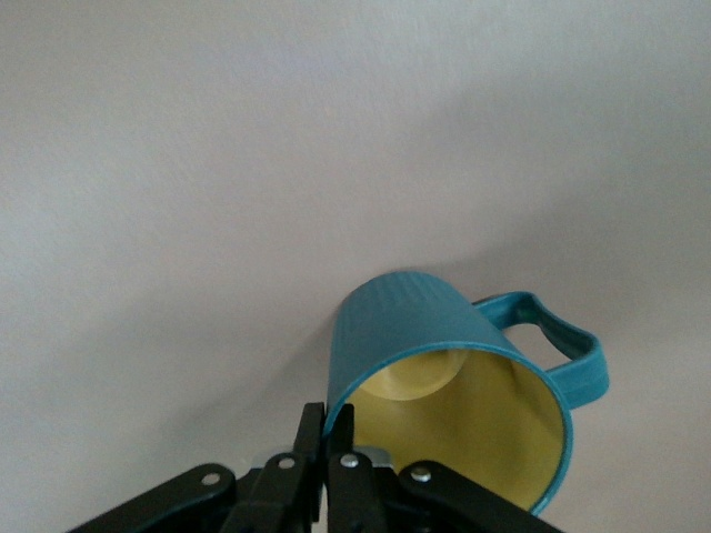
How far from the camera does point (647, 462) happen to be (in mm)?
255

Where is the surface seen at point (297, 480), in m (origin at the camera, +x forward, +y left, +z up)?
(0.109, 0.016, -0.054)

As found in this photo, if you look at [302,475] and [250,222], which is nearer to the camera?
[302,475]

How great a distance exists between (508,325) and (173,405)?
0.189 m

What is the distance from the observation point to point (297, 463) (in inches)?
4.58

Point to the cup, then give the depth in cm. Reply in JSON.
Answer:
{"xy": [454, 378], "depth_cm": 23.0}

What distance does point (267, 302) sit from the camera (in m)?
0.225

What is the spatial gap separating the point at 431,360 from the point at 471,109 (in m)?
0.128

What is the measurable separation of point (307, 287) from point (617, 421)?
7.69 inches

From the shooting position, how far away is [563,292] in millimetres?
227

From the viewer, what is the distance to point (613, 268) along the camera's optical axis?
8.81 inches

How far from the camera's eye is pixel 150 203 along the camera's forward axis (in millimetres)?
211

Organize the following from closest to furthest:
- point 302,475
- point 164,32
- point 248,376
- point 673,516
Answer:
1. point 302,475
2. point 164,32
3. point 248,376
4. point 673,516

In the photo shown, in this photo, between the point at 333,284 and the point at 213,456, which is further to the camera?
the point at 213,456

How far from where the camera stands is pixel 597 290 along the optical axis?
227mm

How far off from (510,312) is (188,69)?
7.68 inches

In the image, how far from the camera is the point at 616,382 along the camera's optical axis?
0.789 feet

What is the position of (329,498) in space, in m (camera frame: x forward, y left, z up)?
(0.097, 0.007, -0.052)
